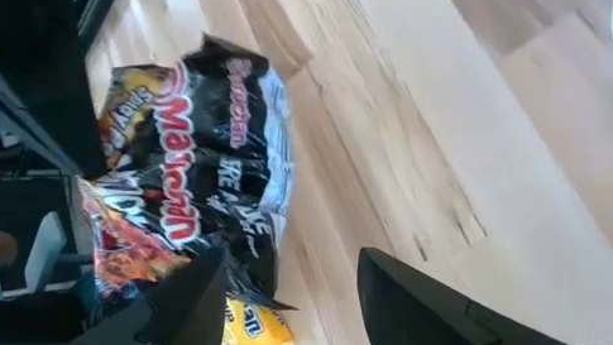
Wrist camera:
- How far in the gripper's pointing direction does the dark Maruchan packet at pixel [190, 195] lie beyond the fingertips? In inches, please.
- 2.0 inches.
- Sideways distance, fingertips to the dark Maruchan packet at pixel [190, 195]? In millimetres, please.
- 37 millimetres left.
